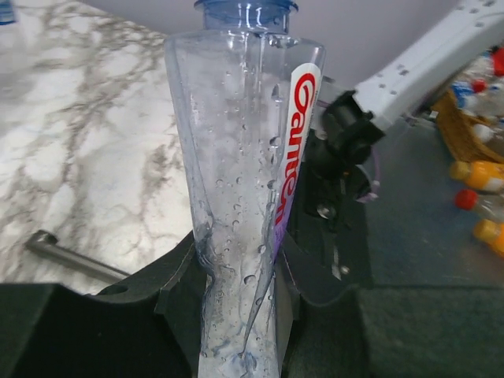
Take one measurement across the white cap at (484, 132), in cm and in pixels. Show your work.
Real size ≈ 4.4 cm
Edge pixels: (476, 124), (490, 138)
Size in pixels = √((490 - 476)² + (138 - 124)²) = 20 px
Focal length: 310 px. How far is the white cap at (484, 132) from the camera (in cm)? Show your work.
Depth = focal length × real size / size in pixels = 310 × 4.4 / 20 = 68.2 cm
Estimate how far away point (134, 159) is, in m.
0.443
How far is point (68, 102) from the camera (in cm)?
46.0
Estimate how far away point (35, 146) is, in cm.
40.3
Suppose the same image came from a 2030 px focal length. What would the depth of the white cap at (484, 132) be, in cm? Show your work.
Depth = focal length × real size / size in pixels = 2030 × 4.4 / 20 = 446.6 cm
